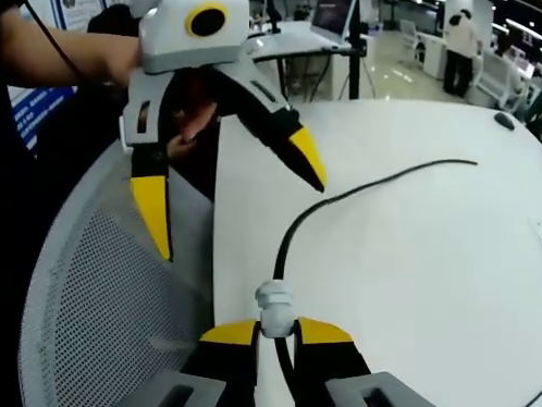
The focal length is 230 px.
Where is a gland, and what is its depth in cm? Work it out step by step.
Pixel: (274, 307)
Edge pixels: (260, 312), (292, 306)
Apparent size = √((292 - 260)² + (312 - 306)²) = 33 px
Actual size ≈ 1.7 cm
Depth = focal length × actual size / apparent size = 230 × 1.7 / 33 = 11.8 cm
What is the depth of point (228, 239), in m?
0.297
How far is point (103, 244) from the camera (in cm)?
19.3
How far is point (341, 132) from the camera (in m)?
0.429
